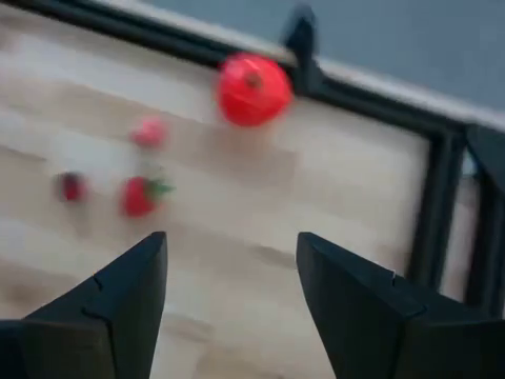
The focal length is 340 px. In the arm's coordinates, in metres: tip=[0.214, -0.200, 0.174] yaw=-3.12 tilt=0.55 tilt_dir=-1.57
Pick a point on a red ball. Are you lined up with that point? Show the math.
Red ball: at (253, 88)
Where the gripper would land: (218, 251)
Error right in the image ≈ 0.025 m
Error up in the image ≈ 0.121 m
Image right, in the arm's axes = (cos(yaw), sin(yaw)) = (cos(-3.12), sin(-3.12)) = (-1.000, -0.022)
Image up, in the arm's axes = (-sin(yaw), cos(yaw)) = (0.022, -1.000)
Move = error right * image right + error up * image up = 0.025 * (-1.000, -0.022) + 0.121 * (0.022, -1.000) = (-0.022, -0.122) m
Goal = tip + move = (0.214, -0.200) + (-0.022, -0.122) = (0.192, -0.322) m
Length of the move = sqrt((-0.022)^2 + (-0.122)^2) = 0.124 m
Lined up (within 0.02 m)? 0.124 >= 0.02, so no
